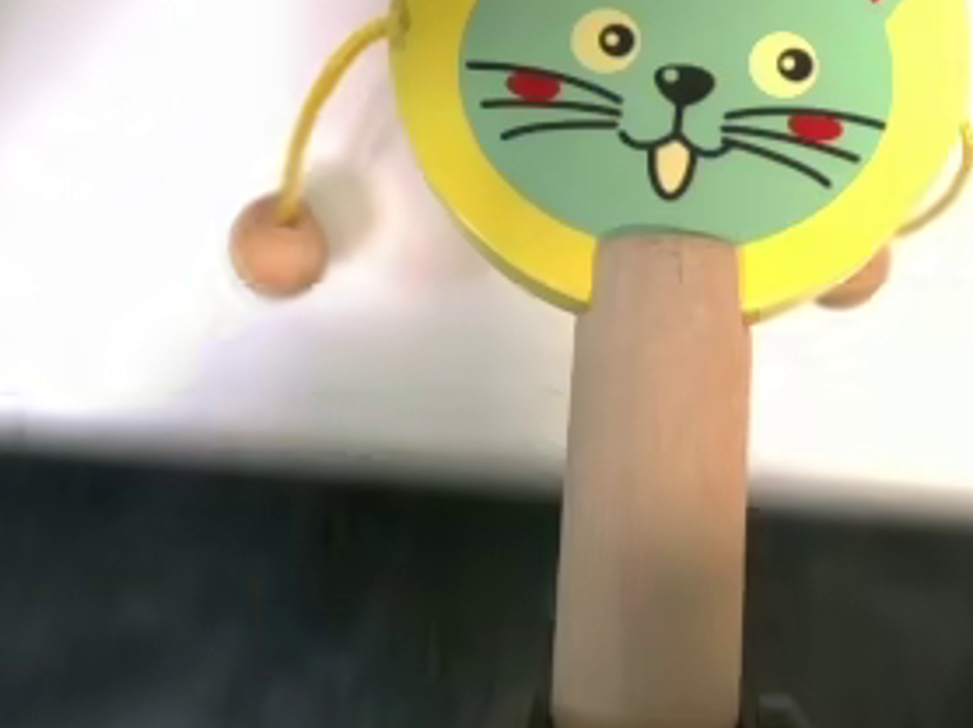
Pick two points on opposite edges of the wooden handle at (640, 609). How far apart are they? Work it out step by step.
Actual size ≈ 1.5 cm
Opposite edges: (559, 605), (741, 615)
Size in the image = √((741 − 559)² + (615 − 605)²) = 182 px
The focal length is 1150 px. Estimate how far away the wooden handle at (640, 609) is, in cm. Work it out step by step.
Depth = focal length × actual size ÷ size in the image = 1150 × 1.5 ÷ 182 = 9.5 cm
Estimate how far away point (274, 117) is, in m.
0.147
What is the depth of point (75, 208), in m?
0.139
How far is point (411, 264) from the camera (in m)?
0.149
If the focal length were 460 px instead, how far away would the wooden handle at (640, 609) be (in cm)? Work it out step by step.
Depth = focal length × actual size ÷ size in the image = 460 × 1.5 ÷ 182 = 3.8 cm
